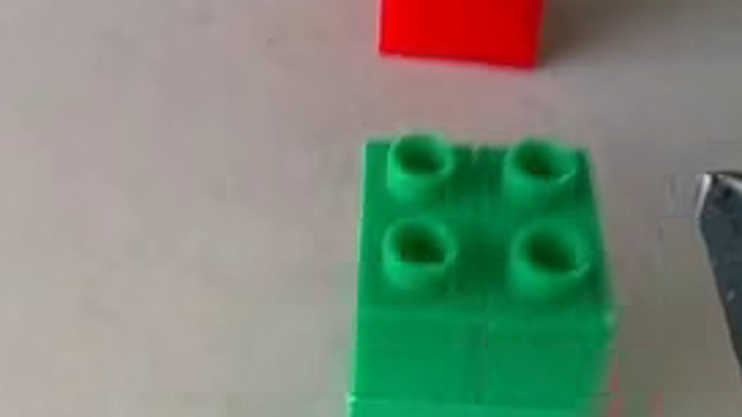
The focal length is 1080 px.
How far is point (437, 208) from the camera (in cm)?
14.5
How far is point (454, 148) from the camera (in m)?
0.15
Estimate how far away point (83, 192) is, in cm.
20.1
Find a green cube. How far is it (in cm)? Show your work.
Position in the image: (484, 314)
Edge pixels: (356, 303), (615, 319)
Apparent size = √((615 − 356)² + (319 − 303)²) = 259 px
Real size ≈ 3.2 cm
Depth = focal length × real size ÷ apparent size = 1080 × 3.2 ÷ 259 = 13.3 cm
